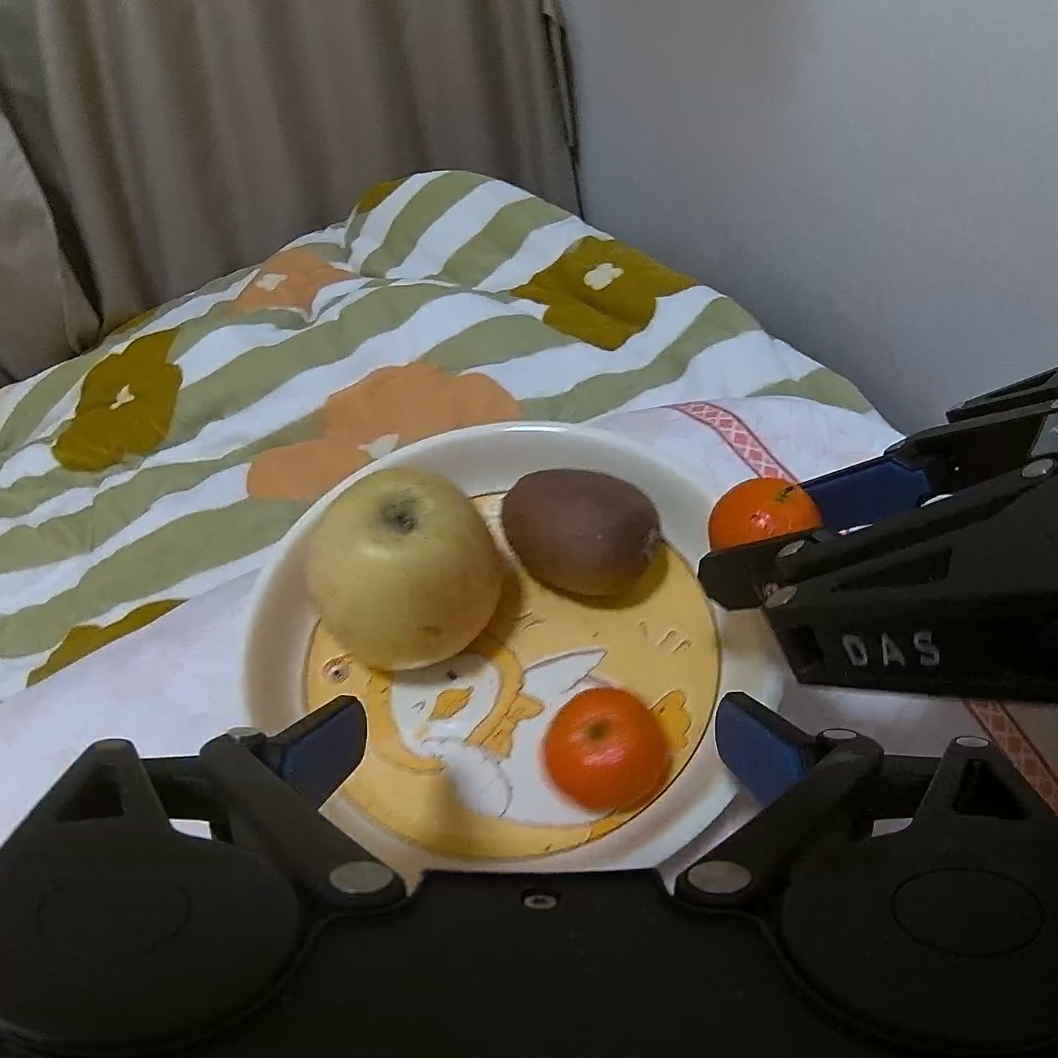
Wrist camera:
<question>In standard pixel coordinates, does the mandarin at (605, 748) have a larger x-coordinate than the yellow apple?</question>
<answer>Yes.</answer>
<question>Suppose the image is rotated 180 degrees. Which of the yellow apple or the mandarin at (605, 748) would end up nearer the top edge?</question>
<answer>The mandarin.</answer>
<question>Suppose the mandarin at (605, 748) gets towed away from the yellow apple. Which side of the mandarin at (605, 748) is at the back, left or right?</question>
<answer>Left.</answer>
<question>Does the right side of the frame lie nearer to the cream plate at (270, 618) than the left side does?</question>
<answer>No.</answer>
